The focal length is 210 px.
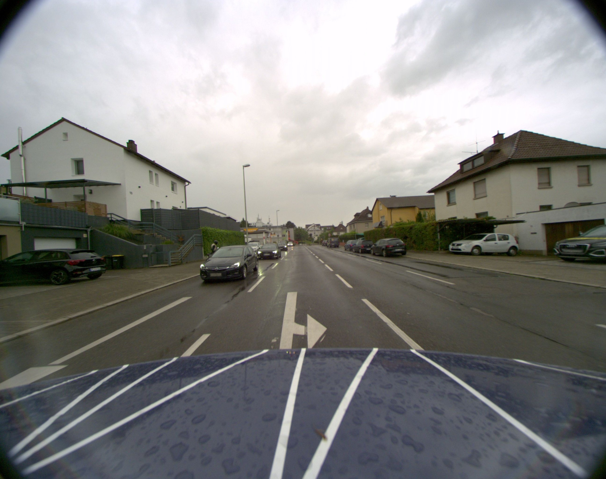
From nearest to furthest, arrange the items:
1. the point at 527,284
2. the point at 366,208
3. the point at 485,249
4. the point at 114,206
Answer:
the point at 527,284 < the point at 485,249 < the point at 114,206 < the point at 366,208

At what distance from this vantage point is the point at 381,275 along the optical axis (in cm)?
956

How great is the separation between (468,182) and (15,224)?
3137 cm

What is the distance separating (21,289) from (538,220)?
92.2ft

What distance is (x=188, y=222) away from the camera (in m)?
20.0

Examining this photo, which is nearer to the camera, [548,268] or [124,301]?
[124,301]

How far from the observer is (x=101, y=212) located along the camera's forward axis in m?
15.4

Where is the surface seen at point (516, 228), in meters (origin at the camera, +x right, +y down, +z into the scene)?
(15.89, -1.02, 15.90)

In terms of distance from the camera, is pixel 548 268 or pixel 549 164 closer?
pixel 548 268

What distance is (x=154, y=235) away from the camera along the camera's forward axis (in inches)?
652

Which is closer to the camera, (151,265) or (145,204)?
(151,265)

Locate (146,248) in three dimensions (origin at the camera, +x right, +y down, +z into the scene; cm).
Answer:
(-1052, 45, 1425)

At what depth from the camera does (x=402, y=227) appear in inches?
813

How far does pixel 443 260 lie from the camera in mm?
13010

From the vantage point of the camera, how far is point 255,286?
7975 mm

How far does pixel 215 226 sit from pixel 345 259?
15.1 metres

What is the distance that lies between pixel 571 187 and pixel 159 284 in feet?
90.9

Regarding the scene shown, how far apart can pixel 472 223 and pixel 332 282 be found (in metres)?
13.3

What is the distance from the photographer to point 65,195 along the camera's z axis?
55.6 ft

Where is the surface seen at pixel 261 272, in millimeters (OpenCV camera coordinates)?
(-2367, 1714, 11899)

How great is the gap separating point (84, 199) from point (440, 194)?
34.0 metres

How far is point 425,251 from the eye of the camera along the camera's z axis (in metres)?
17.4

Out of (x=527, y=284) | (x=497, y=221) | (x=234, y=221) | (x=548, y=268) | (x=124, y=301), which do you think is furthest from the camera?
(x=234, y=221)
